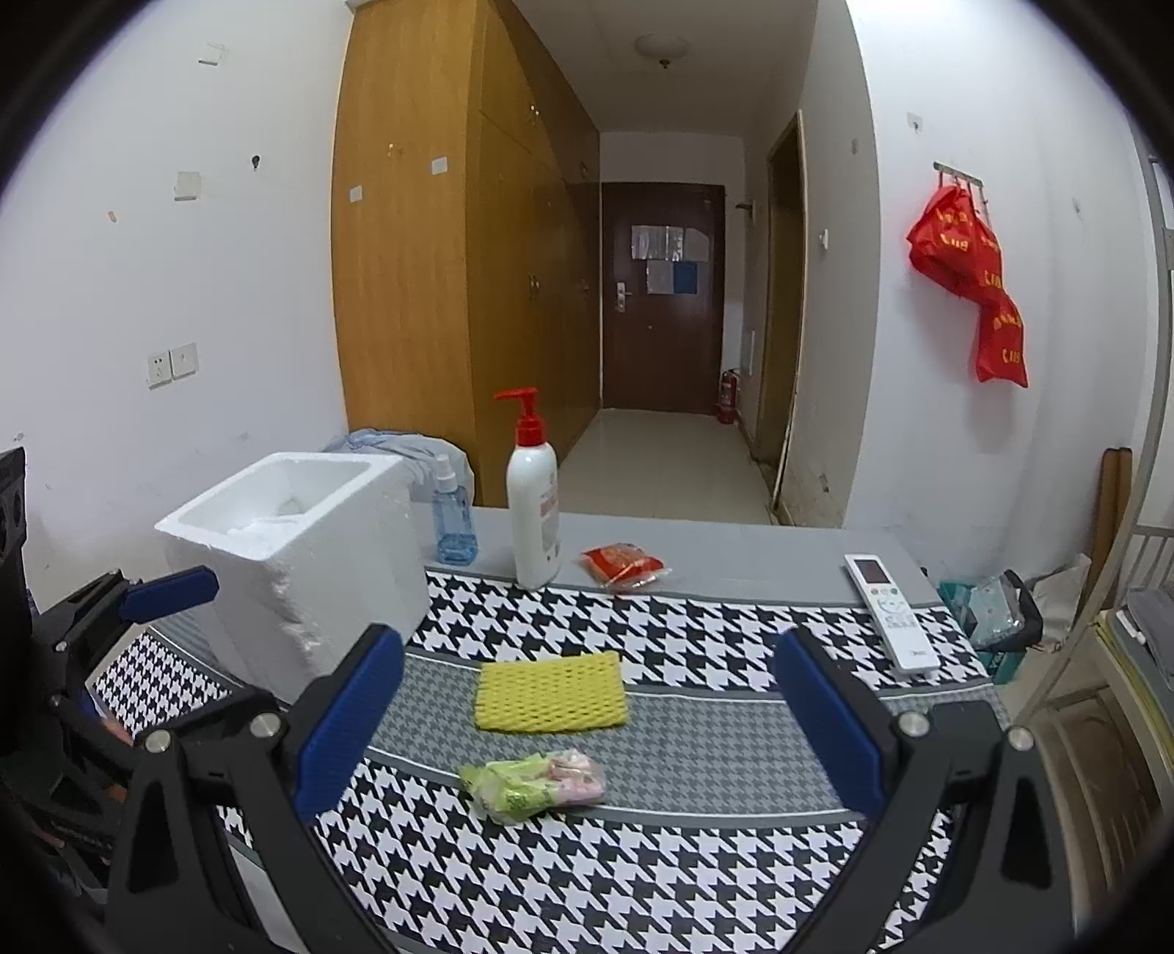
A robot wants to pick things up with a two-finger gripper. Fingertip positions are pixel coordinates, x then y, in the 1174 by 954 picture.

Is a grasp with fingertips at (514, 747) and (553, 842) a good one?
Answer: Yes

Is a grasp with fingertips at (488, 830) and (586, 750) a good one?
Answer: Yes

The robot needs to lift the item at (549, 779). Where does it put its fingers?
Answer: [[525, 754], [544, 830]]

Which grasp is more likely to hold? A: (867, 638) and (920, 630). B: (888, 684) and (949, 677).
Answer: A

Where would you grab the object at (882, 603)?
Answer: [[851, 619], [917, 613]]

